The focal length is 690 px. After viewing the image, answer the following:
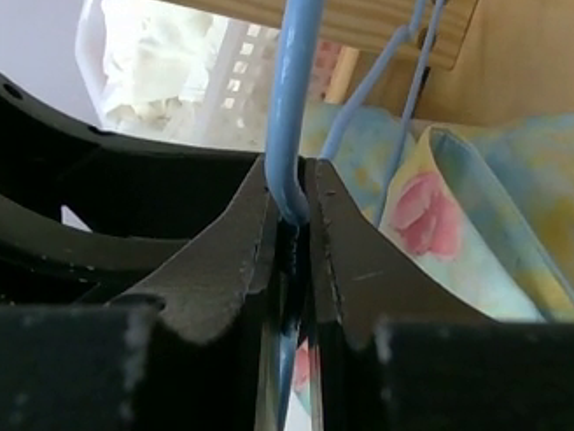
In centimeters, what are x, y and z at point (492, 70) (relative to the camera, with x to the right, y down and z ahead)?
(9.8, -6.8, 32.6)

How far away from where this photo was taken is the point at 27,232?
0.168 metres

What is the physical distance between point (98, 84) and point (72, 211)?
0.287m

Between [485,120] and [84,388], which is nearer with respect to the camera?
[84,388]

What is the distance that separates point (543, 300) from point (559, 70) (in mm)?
121

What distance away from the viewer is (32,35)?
700 millimetres

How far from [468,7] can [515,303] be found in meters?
0.179

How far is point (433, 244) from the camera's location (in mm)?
236

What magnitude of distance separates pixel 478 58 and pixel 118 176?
0.190 meters

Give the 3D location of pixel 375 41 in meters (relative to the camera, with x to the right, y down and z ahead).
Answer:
(0.041, -0.081, 0.321)

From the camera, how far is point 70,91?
737 millimetres

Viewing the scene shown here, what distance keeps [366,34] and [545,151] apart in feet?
0.322

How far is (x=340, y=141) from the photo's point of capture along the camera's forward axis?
320 mm

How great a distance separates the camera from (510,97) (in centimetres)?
31.5

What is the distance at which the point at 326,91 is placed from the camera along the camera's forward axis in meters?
0.349

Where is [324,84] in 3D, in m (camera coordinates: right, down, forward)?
(0.019, -0.066, 0.349)

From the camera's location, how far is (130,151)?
0.788ft

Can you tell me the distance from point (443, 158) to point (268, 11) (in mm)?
99

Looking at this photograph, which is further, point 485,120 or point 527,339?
point 485,120

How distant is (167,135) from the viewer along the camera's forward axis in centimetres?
43.7

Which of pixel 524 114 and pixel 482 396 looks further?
pixel 524 114
